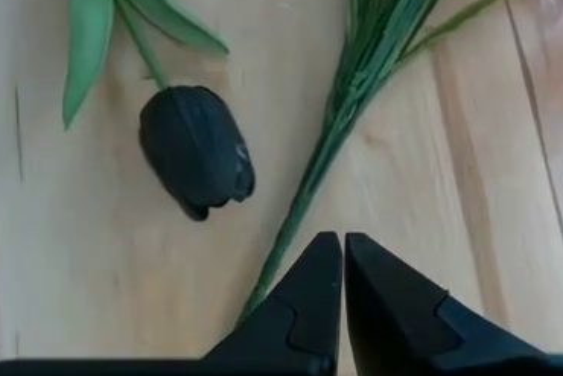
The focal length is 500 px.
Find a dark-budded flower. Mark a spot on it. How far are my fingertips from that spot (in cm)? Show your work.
Where the fingertips would meet: pixel (352, 257), depth ≈ 10.9 cm
Dark-budded flower: pixel (195, 146), depth ≈ 16.0 cm
Forward = object depth − fingertip depth = 16.0 − 10.9 = 5.1 cm
Right of the fingertips ≈ -4.6 cm
Down from the fingertips ≈ -2.7 cm
Total distance = √(forward² + right² + down²) = √(5.1² + (-4.6)² + (-2.7)²) = 7.4 cm
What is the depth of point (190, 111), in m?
0.164
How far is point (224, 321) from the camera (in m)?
0.180
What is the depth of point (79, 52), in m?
0.173
